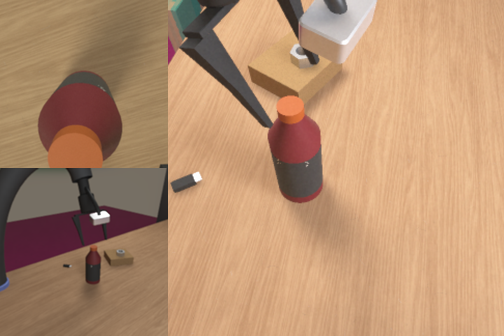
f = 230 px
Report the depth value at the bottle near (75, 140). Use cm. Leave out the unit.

12.3

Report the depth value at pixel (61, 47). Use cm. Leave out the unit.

27.4

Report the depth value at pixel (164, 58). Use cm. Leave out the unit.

27.3

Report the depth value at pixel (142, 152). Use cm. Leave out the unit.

29.2

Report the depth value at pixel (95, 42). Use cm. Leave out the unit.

27.2

